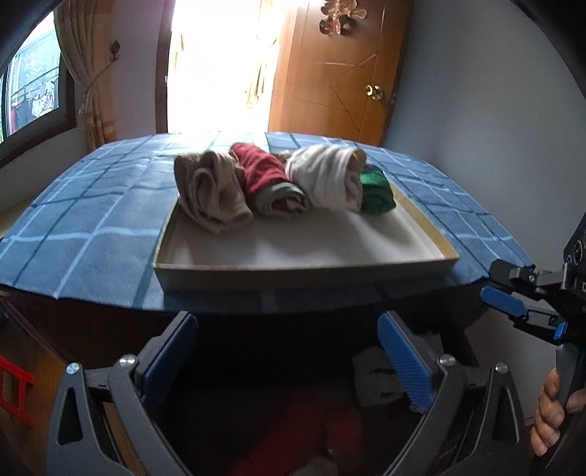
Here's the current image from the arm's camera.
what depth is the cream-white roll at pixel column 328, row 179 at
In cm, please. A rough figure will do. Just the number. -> 21
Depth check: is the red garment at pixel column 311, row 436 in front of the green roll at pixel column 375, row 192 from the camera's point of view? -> yes
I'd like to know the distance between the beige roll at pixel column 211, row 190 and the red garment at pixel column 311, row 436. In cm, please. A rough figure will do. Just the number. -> 27
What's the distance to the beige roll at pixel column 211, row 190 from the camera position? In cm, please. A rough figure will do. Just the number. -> 18
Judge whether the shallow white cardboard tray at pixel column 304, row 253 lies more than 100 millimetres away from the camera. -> yes
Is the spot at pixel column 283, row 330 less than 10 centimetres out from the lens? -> no
